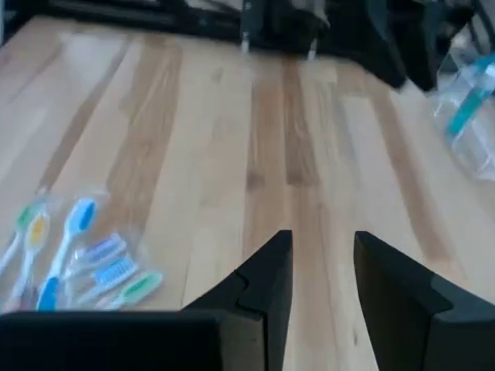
measured fingertip distance to the toothbrush at 81,214: 231 mm.
